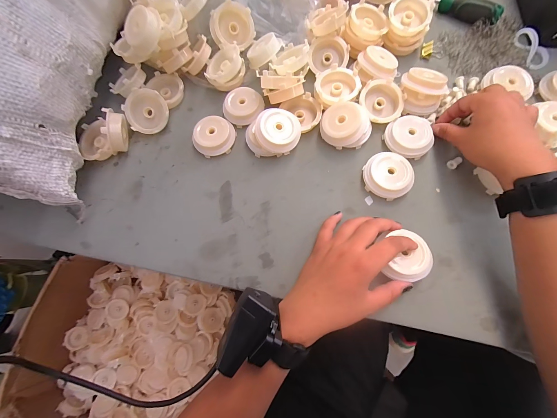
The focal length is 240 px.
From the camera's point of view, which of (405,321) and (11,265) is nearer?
(405,321)

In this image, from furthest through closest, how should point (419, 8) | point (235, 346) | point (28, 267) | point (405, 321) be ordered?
point (28, 267) > point (419, 8) > point (405, 321) > point (235, 346)

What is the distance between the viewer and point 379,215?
297 millimetres

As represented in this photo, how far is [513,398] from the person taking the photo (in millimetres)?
276

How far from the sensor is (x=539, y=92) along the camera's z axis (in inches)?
12.84

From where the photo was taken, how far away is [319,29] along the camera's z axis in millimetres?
349

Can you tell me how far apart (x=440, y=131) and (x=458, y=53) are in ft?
0.50

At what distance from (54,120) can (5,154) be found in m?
0.06

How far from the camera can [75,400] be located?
630 millimetres

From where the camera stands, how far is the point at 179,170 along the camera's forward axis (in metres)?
0.33

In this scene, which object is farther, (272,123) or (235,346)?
(272,123)

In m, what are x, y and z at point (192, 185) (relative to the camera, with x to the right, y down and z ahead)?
(-0.115, -0.032, 0.322)

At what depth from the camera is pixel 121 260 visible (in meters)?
0.30

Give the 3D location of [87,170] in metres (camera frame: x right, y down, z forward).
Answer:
(-0.265, -0.054, 0.334)

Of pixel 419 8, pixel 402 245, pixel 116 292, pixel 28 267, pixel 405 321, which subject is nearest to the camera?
pixel 402 245

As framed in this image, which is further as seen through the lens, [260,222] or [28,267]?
[28,267]

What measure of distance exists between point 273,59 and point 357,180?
0.685ft

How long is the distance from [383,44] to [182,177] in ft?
1.16

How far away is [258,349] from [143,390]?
669 millimetres

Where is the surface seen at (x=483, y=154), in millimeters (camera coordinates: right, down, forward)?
(214, -56, 251)

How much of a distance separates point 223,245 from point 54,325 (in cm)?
71.0

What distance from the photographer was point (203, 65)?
0.36 meters

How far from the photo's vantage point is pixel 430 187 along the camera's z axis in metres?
0.30
